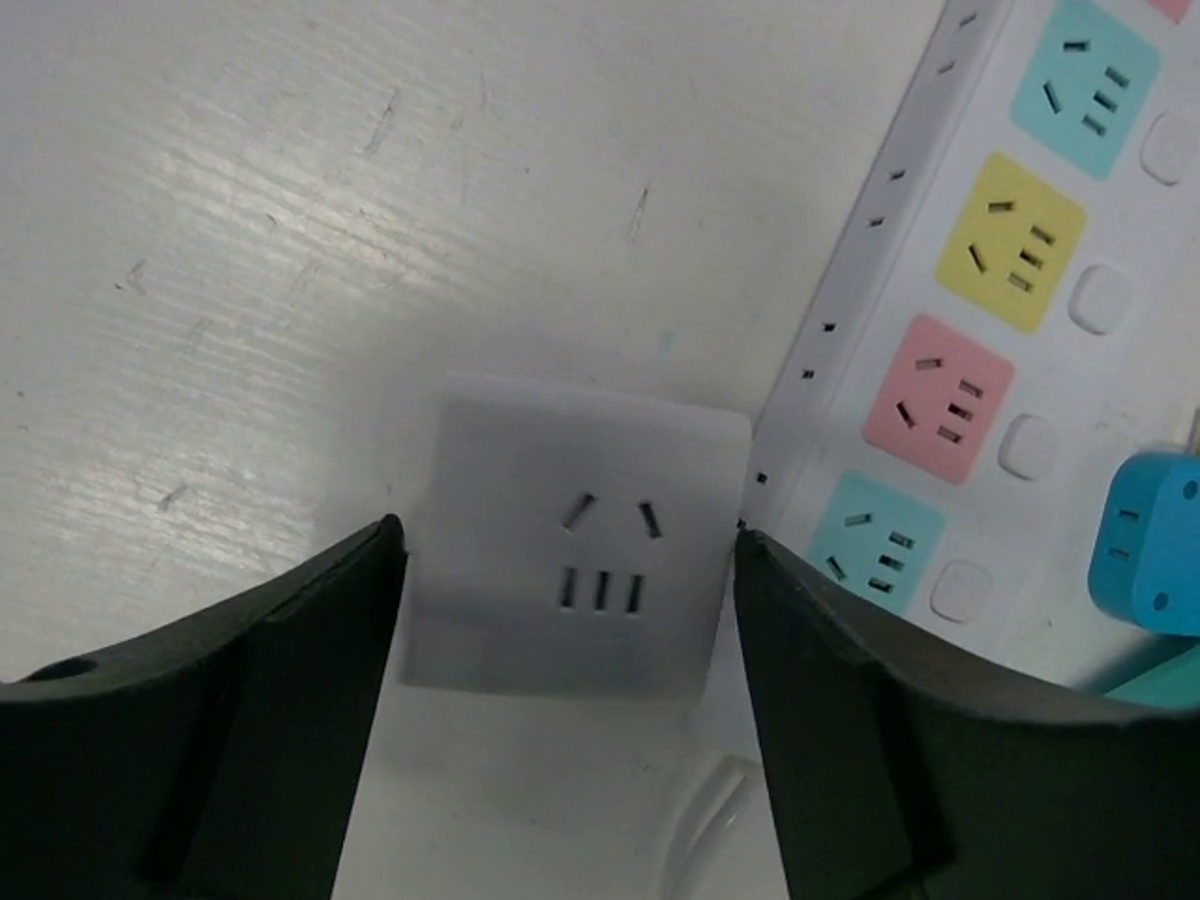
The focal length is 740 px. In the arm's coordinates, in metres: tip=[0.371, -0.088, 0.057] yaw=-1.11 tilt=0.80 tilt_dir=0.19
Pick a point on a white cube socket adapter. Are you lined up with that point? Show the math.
White cube socket adapter: at (576, 516)
Going straight down, the gripper lands at: (568, 541)
Gap right in the picture ≈ 0.000 m
Gap up in the picture ≈ 0.007 m
Picture right, in the arm's axes = (cos(yaw), sin(yaw)) = (cos(-1.11), sin(-1.11)) = (0.445, -0.896)
Picture up, in the arm's axes = (-sin(yaw), cos(yaw)) = (0.896, 0.445)
Move = gap right * picture right + gap up * picture up = 0.000 * (0.445, -0.896) + 0.007 * (0.896, 0.445) = (0.006, 0.003) m
Goal = tip + move = (0.371, -0.088) + (0.006, 0.003) = (0.377, -0.085) m
Length of the move = sqrt(0.006^2 + 0.003^2) = 0.007 m
Lined up (within 0.02 m)? 0.007 < 0.02, so yes
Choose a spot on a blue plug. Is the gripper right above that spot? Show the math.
Blue plug: at (1144, 572)
Going straight down, the gripper lands at: (568, 541)
Gap right in the picture ≈ 0.188 m
Gap up in the picture ≈ -0.026 m
Picture right, in the arm's axes = (cos(yaw), sin(yaw)) = (cos(-1.11), sin(-1.11)) = (0.445, -0.896)
Picture up, in the arm's axes = (-sin(yaw), cos(yaw)) = (0.896, 0.445)
Move = gap right * picture right + gap up * picture up = 0.188 * (0.445, -0.896) + (-0.026) * (0.896, 0.445) = (0.060, -0.180) m
Goal = tip + move = (0.371, -0.088) + (0.060, -0.180) = (0.431, -0.268) m
Length of the move = sqrt(0.060^2 + (-0.180)^2) = 0.190 m
Lined up (within 0.02 m)? 0.190 >= 0.02, so no
